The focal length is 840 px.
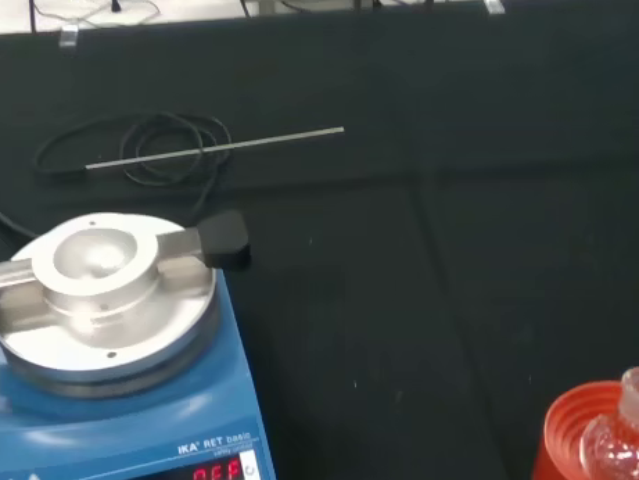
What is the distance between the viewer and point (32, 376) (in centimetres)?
49.6

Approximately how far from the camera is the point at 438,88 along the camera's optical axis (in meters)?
0.89

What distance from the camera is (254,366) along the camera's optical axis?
0.60 metres

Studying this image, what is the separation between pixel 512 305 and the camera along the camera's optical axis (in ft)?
2.13

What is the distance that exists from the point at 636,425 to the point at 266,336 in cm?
26.3

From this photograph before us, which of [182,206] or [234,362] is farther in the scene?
[182,206]

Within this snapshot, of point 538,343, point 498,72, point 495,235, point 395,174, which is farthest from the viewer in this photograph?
point 498,72

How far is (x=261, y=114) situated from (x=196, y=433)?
43.6 centimetres

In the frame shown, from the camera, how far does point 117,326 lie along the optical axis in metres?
0.50

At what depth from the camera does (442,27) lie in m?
0.99

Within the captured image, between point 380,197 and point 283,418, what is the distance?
9.97 inches

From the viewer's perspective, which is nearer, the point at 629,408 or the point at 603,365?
the point at 629,408

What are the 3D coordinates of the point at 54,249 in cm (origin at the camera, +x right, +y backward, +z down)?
(-16.3, -51.6, 0.6)

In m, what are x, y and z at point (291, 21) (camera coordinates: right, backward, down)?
(-0.033, -1.006, -0.258)

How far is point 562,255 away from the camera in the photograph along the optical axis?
2.268 ft

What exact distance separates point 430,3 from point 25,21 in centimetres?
181.2

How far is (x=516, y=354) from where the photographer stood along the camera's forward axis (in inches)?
24.06

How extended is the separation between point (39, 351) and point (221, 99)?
44.5cm

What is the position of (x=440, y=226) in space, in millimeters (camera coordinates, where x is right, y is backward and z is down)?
(102, -719, -11)

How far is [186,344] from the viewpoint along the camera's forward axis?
0.52m

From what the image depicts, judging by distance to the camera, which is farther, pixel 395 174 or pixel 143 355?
pixel 395 174

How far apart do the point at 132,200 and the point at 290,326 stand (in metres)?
0.21

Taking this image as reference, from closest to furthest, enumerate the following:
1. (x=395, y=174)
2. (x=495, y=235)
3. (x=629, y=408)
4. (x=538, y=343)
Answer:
(x=629, y=408)
(x=538, y=343)
(x=495, y=235)
(x=395, y=174)
